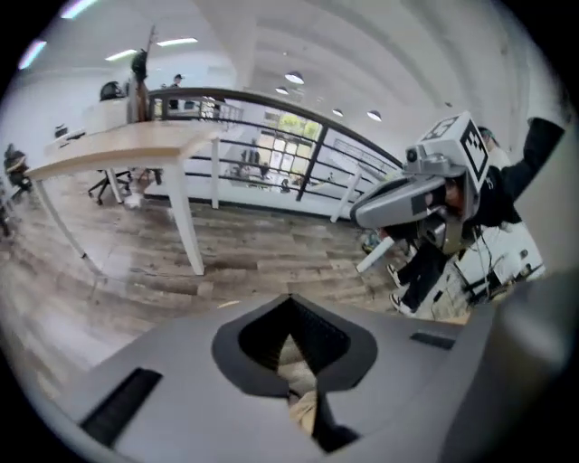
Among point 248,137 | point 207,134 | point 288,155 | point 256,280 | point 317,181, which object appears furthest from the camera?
point 317,181

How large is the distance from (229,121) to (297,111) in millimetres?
577

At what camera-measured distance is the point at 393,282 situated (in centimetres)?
117.8

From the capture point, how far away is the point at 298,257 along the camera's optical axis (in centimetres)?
112.0

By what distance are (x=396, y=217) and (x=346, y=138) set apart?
151.9 cm

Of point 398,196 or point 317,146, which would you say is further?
point 317,146

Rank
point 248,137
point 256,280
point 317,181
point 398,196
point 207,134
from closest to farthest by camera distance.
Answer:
point 398,196 < point 207,134 < point 256,280 < point 248,137 < point 317,181

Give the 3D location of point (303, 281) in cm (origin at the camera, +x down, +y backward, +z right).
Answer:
(39.5, -96.3, 10.4)

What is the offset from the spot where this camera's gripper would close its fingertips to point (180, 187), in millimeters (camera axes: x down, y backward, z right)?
(-189, -263, -371)

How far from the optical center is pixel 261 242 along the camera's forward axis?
1120 millimetres

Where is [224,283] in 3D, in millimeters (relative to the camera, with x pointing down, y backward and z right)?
(354, -789, -413)

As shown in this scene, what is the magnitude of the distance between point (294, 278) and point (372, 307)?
70.4cm

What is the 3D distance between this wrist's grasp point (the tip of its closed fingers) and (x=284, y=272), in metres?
0.909

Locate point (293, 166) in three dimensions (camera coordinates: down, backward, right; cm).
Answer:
(-62.7, -131.4, 4.2)

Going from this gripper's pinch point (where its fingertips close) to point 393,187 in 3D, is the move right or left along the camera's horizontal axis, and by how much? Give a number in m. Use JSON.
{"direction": "right", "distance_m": 0.105}

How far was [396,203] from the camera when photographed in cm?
10.5

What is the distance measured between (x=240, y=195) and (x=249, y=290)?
0.982 meters

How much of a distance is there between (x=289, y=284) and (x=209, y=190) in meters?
1.236

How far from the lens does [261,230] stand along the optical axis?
4.013 ft

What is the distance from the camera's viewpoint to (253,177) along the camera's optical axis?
132.6 centimetres

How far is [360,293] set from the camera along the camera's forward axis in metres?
1.001

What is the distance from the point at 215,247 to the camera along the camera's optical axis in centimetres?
95.7

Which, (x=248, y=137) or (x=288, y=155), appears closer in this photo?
(x=248, y=137)

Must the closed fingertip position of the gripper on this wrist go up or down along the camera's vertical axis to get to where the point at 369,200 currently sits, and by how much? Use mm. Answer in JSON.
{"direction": "up", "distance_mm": 83}

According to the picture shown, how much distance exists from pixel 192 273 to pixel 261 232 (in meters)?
0.645

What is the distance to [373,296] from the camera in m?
1.008

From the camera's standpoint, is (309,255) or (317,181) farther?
(317,181)
